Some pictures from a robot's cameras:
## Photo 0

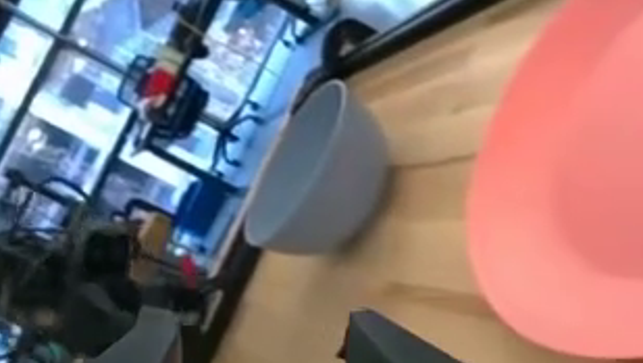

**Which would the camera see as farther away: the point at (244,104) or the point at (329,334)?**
point at (244,104)

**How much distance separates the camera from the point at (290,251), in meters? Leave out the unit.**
0.55

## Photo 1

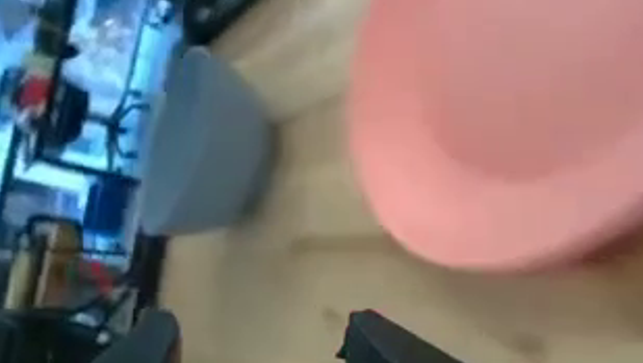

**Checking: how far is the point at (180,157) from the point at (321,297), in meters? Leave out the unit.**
0.22

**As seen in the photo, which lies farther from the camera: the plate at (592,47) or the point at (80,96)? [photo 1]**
point at (80,96)

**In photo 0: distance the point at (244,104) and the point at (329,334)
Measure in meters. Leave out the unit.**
3.85

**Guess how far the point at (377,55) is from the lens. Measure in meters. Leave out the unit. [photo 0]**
0.72

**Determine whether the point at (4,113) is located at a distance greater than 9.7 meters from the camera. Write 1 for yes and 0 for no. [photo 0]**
0

